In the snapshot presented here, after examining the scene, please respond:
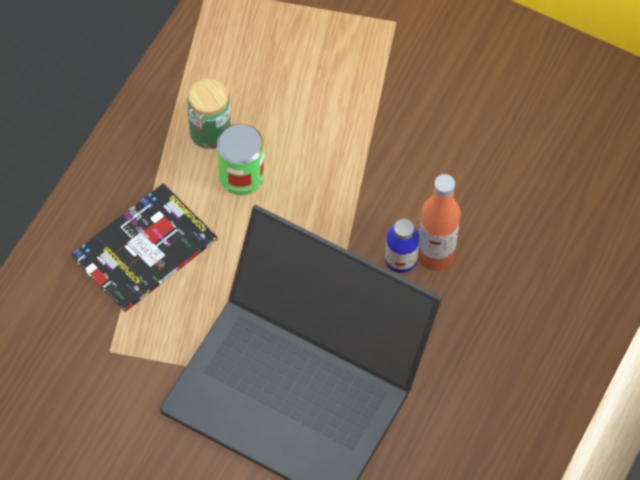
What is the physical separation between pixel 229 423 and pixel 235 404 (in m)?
0.033

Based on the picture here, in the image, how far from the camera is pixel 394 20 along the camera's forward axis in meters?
3.715

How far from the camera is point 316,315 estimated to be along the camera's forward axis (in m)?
3.382

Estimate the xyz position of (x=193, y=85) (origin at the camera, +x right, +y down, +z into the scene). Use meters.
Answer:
(-0.202, -0.246, 3.507)

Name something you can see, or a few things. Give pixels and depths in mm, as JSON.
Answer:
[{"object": "jar", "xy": [208, 112], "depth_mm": 3488}, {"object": "laptop", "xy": [305, 355], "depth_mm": 3407}]

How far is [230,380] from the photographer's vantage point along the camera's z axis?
3386 mm

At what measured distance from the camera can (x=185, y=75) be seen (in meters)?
3.657

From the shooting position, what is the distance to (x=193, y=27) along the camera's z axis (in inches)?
145.78

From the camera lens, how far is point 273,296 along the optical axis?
3.402 metres

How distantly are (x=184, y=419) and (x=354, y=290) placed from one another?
327 mm

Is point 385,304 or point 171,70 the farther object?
point 171,70

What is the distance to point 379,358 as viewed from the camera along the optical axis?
3370 millimetres

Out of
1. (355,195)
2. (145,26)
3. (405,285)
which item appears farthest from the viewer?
(145,26)

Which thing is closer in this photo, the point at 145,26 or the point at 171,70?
the point at 171,70

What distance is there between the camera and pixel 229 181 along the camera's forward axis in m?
3.517

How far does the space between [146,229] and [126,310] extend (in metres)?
0.143

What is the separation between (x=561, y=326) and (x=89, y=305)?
0.742m

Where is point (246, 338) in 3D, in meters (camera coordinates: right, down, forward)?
(-0.114, 0.153, 3.420)
